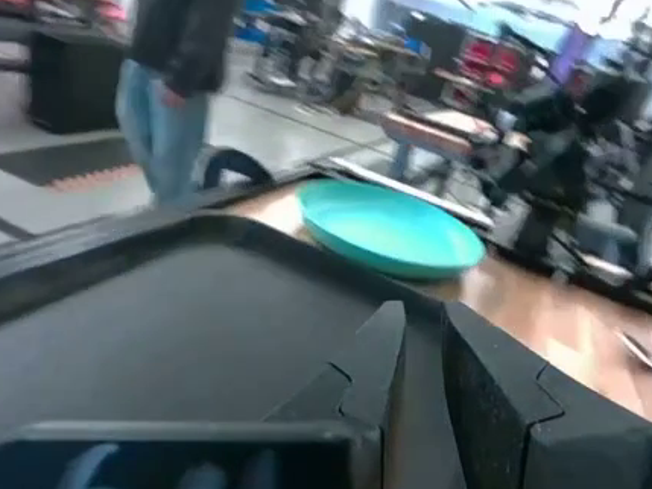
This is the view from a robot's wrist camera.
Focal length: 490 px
Subtracting the depth of the surface at (500, 441) from that of the surface at (105, 102) gives 3.28 m.
The distance between the lens and the surface at (403, 85) is 4.83 m.
Seen from the camera, of the surface at (639, 394) and the surface at (245, 113) the further one is the surface at (245, 113).
Of the two, the surface at (246, 381) and the surface at (236, 223), the one nearest the camera is the surface at (246, 381).
Taking depth into account, the surface at (500, 441) and the surface at (639, 394) are 0.50 m apart.
Going straight from the surface at (245, 113) to the surface at (236, 223) covers 4.51 m.
